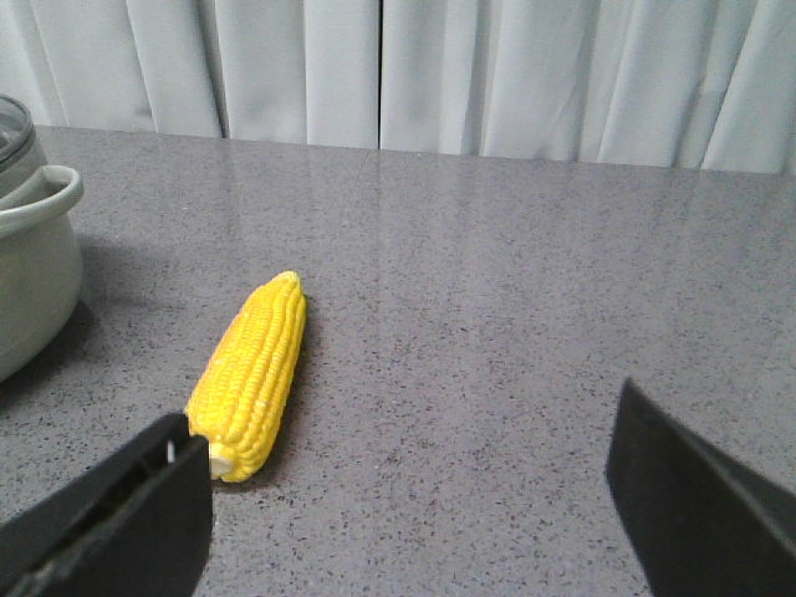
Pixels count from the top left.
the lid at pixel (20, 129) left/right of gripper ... left
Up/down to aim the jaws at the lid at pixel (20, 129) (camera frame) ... up
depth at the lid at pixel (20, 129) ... 39 cm
